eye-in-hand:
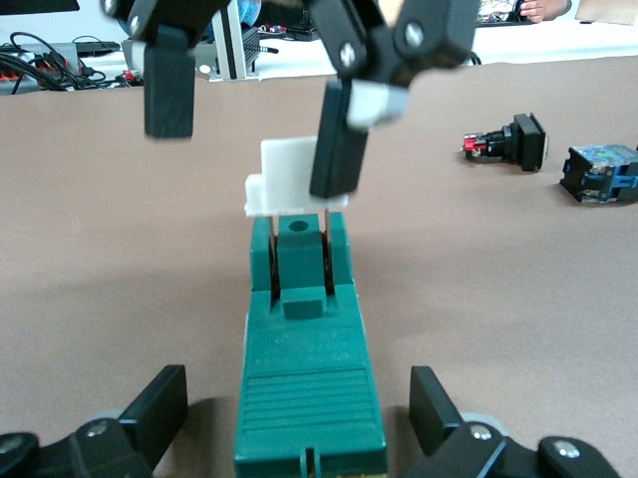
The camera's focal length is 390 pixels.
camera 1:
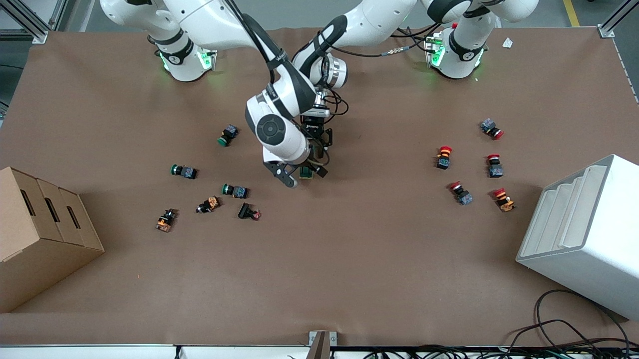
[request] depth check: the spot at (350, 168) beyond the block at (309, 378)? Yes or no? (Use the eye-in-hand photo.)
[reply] yes
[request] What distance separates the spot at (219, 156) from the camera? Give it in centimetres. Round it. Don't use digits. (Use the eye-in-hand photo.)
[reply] thirty-six centimetres
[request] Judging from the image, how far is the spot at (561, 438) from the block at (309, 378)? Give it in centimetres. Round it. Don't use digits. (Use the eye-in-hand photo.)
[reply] seven centimetres
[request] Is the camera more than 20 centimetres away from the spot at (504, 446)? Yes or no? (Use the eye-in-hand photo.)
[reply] no
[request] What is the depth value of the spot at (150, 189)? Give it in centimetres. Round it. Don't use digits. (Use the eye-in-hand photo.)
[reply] thirty-one centimetres
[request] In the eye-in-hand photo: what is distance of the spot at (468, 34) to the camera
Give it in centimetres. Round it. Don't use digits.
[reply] eleven centimetres
